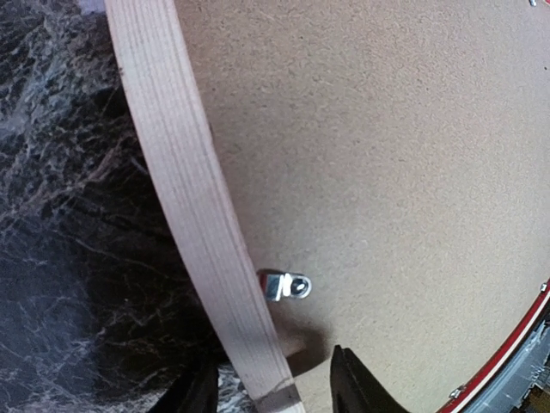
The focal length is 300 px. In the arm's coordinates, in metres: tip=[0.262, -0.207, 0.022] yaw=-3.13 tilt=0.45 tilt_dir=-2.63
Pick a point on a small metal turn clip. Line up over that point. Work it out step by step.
Small metal turn clip: pixel (285, 285)
Spot straight below the gripper: (274, 364)
Error right in the image ≈ 0.006 m
Error up in the image ≈ 0.029 m
Image right, in the arm's axes = (cos(yaw), sin(yaw)) = (cos(-3.13), sin(-3.13)) = (-1.000, -0.012)
Image up, in the arm's axes = (-sin(yaw), cos(yaw)) = (0.012, -1.000)
Move = error right × image right + error up × image up = 0.006 × (-1.000, -0.012) + 0.029 × (0.012, -1.000) = (-0.006, -0.029) m
New position = tip + move = (0.262, -0.207) + (-0.006, -0.029) = (0.256, -0.236) m
Length of the move = √((-0.006)² + (-0.029)²) = 0.030 m
Lined up to begin with (within 0.02 m)? 0.030 ≥ 0.02, so no
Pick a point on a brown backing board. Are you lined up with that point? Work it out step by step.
Brown backing board: pixel (369, 155)
Spot straight below the gripper: (274, 364)
Error right in the image ≈ 0.037 m
Error up in the image ≈ 0.070 m
Image right, in the arm's axes = (cos(yaw), sin(yaw)) = (cos(-3.13), sin(-3.13)) = (-1.000, -0.012)
Image up, in the arm's axes = (-sin(yaw), cos(yaw)) = (0.012, -1.000)
Move = error right × image right + error up × image up = 0.037 × (-1.000, -0.012) + 0.070 × (0.012, -1.000) = (-0.036, -0.070) m
New position = tip + move = (0.262, -0.207) + (-0.036, -0.070) = (0.226, -0.277) m
Length of the move = √((-0.036)² + (-0.070)²) = 0.079 m
Lined up (within 0.02 m)? 0.079 ≥ 0.02, so no
